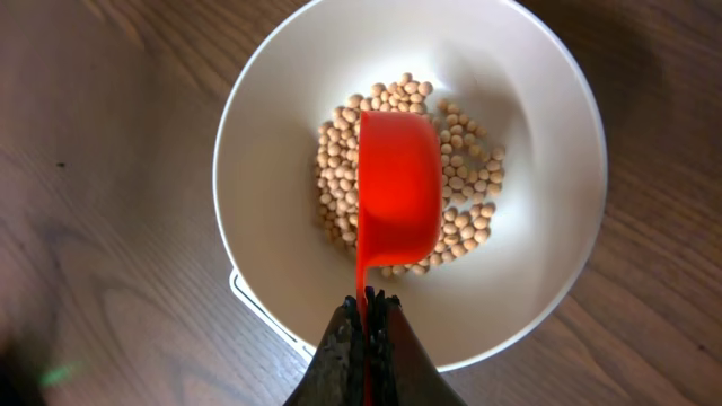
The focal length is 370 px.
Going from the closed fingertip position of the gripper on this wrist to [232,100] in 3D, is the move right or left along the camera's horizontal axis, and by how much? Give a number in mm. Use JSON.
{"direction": "left", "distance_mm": 60}

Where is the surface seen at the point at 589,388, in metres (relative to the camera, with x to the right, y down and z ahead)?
(0.140, 0.113, 0.218)

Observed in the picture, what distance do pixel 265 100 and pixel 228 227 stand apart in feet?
0.219

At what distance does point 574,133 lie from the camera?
0.138 metres

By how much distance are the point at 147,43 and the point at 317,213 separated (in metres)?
0.243

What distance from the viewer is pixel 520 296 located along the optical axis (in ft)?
0.498

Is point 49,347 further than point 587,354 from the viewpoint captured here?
Yes

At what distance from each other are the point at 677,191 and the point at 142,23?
1.389 feet

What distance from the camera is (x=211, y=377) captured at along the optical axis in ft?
1.009

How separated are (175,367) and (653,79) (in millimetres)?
410

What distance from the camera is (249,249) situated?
0.185m

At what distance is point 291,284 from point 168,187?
19.3 cm

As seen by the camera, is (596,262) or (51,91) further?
(51,91)

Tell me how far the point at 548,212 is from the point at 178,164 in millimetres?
287

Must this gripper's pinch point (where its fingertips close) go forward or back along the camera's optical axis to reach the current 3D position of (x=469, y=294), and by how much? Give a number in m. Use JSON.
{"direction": "forward", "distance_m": 0.085}

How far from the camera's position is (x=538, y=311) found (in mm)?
135

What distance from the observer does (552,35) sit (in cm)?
12.9

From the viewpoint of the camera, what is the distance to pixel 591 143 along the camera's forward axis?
129mm

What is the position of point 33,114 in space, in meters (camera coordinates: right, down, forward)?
(-0.337, -0.090, 0.377)

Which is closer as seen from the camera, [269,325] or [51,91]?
[269,325]

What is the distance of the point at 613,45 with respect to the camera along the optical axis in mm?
212

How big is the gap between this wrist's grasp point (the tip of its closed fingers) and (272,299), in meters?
0.092

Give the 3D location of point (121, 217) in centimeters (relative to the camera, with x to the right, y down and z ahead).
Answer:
(-22.0, 1.5, 33.9)

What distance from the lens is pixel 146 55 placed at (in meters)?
0.327

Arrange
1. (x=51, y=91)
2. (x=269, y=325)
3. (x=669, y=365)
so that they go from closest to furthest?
1. (x=669, y=365)
2. (x=269, y=325)
3. (x=51, y=91)

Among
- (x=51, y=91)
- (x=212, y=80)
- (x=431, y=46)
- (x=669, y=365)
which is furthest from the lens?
(x=51, y=91)

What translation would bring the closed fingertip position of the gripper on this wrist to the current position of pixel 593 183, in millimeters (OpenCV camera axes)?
(84, -41, 34)
